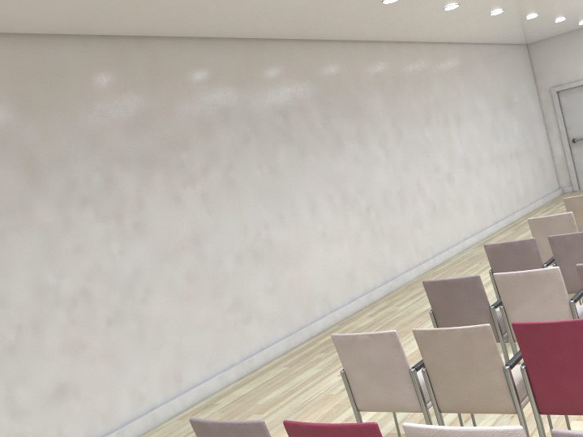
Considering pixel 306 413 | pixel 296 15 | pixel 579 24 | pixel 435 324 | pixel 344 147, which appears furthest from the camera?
pixel 579 24

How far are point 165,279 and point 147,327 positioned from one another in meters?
0.50

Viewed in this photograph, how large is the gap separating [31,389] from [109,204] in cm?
170

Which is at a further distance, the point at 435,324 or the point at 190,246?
the point at 190,246

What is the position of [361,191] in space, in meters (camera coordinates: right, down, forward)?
(0.94, -0.36, 9.71)

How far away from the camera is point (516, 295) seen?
16.0 ft

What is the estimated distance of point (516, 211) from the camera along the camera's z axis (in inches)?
557

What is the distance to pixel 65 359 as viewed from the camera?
5.76 meters

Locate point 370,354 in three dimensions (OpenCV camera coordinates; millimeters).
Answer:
(449, 778, 4142)

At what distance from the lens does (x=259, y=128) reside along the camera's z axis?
26.9ft

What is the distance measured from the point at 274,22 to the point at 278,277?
279 centimetres

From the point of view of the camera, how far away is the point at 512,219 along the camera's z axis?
13782mm

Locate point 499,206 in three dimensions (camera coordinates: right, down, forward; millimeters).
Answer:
(3905, -231, 13532)

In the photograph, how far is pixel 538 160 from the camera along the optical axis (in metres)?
15.7

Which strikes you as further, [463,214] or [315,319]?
[463,214]

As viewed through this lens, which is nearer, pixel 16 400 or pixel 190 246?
pixel 16 400

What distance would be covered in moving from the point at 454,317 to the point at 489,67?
1017 cm

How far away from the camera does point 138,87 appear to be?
680cm

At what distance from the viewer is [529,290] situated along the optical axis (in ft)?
15.7

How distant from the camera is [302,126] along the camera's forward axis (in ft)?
29.0

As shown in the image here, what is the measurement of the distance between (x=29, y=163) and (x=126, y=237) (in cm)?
111

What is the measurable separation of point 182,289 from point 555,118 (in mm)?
12137

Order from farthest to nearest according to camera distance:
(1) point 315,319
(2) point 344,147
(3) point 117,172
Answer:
(2) point 344,147
(1) point 315,319
(3) point 117,172
